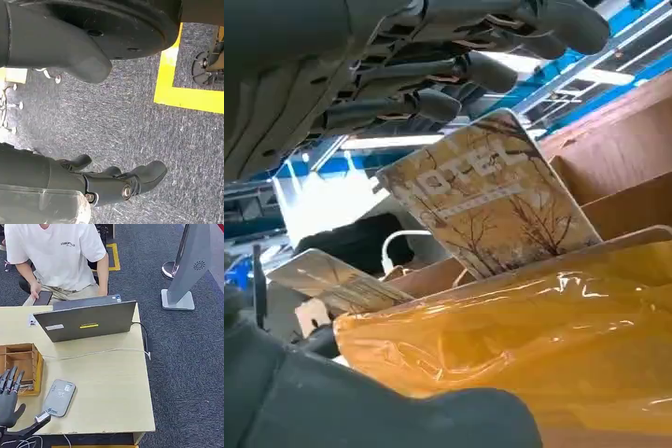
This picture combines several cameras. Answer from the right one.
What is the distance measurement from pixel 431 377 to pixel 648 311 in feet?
0.334

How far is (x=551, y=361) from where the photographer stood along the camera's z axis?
5.14 inches

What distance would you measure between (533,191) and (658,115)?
148mm

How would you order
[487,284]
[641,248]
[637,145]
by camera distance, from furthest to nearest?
[637,145] > [487,284] > [641,248]

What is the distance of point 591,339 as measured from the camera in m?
0.120

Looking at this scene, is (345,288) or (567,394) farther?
(345,288)

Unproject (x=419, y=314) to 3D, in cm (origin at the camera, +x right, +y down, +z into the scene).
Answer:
(-1.1, 3.8, 17.1)

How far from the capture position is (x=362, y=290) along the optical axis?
0.188 meters

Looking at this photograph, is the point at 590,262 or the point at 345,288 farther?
the point at 345,288

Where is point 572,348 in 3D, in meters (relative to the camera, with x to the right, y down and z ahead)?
(0.040, 0.040, 0.125)

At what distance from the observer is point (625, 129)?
0.744 ft

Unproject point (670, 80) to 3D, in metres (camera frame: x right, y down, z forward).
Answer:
(0.124, -0.081, 0.207)

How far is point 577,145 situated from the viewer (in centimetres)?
24.8

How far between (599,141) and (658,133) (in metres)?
0.036

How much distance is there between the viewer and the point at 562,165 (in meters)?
0.258

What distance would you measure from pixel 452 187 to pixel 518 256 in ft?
0.107

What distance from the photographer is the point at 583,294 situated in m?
0.118

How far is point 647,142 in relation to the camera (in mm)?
219

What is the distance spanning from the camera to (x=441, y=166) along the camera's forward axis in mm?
119

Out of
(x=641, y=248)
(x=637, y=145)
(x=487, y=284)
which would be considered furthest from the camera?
(x=637, y=145)

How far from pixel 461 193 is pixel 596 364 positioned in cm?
6.9

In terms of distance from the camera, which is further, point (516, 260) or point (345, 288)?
point (345, 288)

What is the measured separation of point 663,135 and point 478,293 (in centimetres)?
15.0
